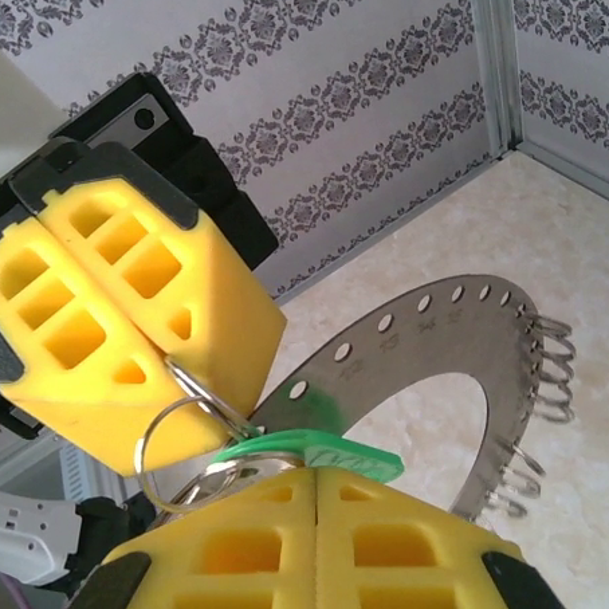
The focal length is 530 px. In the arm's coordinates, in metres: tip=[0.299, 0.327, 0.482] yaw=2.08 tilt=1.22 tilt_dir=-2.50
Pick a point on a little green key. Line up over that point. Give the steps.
Little green key: at (319, 454)
Going straight down, the gripper lands: below the picture
Gap right in the picture ≈ 0.000 m
Gap up in the picture ≈ 0.007 m
Picture right, in the arm's axes = (cos(yaw), sin(yaw)) = (cos(2.08), sin(2.08)) = (-0.487, 0.873)
Picture up, in the arm's axes = (-sin(yaw), cos(yaw)) = (-0.873, -0.487)
Move = gap right × picture right + gap up × picture up = 0.000 × (-0.487, 0.873) + 0.007 × (-0.873, -0.487) = (-0.006, -0.003) m
New position = tip + move = (0.299, 0.327) + (-0.006, -0.003) = (0.293, 0.324) m
Length of the move = √((-0.006)² + (-0.003)²) = 0.007 m
Already lined up (within 0.02 m)? 0.007 < 0.02, so yes
